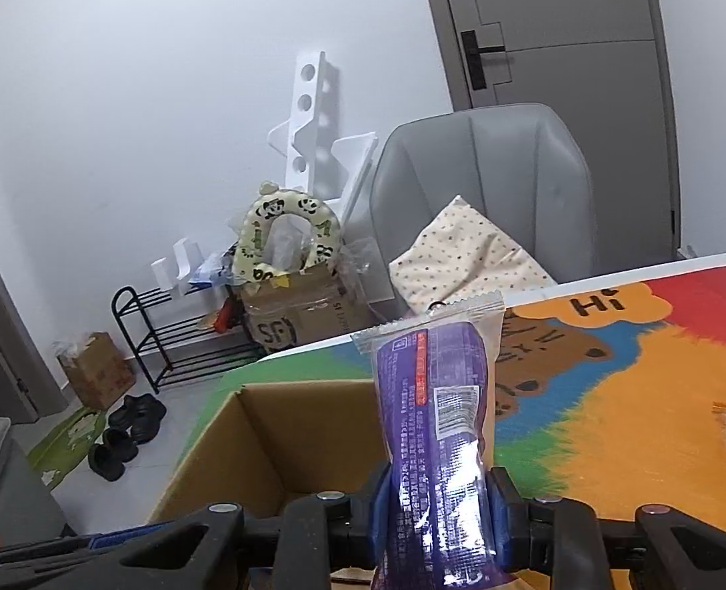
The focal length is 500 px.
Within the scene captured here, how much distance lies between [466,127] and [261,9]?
3.742 ft

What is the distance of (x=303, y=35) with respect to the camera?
1.691 metres

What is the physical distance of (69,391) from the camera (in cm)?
243.3

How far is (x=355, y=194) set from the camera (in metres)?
1.709

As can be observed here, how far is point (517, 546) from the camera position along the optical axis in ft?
0.283

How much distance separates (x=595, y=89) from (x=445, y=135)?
99.3 cm

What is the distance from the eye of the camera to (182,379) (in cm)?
223.6

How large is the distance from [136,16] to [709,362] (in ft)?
7.276

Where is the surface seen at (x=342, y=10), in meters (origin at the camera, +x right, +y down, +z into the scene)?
(-0.115, -1.055, 1.639)

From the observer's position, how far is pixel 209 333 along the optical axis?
2.147m

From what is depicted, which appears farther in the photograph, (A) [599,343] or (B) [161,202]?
(B) [161,202]

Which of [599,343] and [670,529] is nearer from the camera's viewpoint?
[670,529]

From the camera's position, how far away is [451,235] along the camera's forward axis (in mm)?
1007

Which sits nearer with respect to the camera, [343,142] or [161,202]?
[343,142]

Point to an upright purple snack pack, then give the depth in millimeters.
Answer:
(437, 436), 131 millimeters

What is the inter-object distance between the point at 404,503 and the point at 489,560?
27 mm

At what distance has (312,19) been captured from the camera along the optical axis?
1.662 metres

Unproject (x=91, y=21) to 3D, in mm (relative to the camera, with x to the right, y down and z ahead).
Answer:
(-1226, -1210, 1702)
